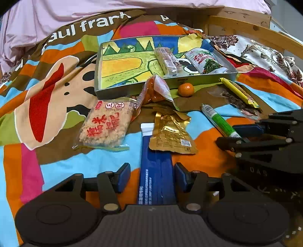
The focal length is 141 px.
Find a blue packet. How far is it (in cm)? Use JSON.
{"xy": [156, 171], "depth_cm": 14.3}
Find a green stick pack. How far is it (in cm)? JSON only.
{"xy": [221, 123], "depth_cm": 18.4}
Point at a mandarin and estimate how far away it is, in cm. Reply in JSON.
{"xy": [186, 89], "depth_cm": 25.7}
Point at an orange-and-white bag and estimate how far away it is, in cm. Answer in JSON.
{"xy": [157, 91], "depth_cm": 21.8}
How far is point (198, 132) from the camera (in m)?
0.192
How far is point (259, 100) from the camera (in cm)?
22.8
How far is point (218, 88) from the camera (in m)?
0.269
